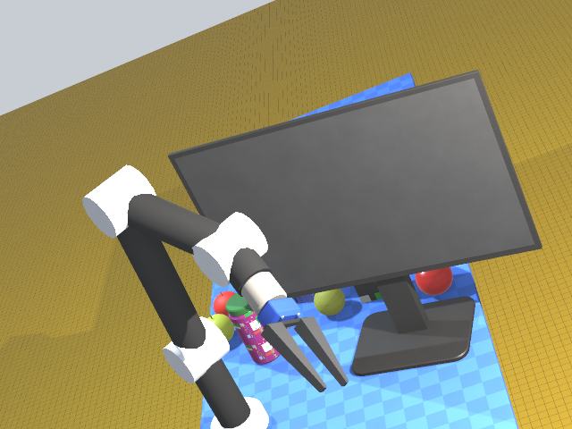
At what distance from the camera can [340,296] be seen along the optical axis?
207.0 centimetres

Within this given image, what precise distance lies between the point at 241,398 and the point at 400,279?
34.9 cm

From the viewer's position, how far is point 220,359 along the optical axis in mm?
1831

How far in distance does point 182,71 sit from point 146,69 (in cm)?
39.7

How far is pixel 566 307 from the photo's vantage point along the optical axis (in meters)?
3.045

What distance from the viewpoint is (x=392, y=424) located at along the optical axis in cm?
176.6

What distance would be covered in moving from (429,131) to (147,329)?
2.402m

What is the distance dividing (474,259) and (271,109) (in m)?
3.395

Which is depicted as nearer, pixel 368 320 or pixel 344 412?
pixel 344 412

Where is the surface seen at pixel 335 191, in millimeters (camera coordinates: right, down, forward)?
(83, -38, 1780)

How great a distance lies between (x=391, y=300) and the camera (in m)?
1.902

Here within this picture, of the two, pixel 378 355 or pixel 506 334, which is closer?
pixel 378 355

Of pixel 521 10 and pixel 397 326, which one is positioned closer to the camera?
pixel 397 326

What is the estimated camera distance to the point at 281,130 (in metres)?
1.734

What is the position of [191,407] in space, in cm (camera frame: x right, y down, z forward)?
(-30.0, 61.5, 338.3)

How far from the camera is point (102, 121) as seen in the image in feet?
19.593

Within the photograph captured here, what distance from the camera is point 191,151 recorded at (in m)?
1.801

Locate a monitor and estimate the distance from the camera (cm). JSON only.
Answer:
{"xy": [376, 207], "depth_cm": 178.0}
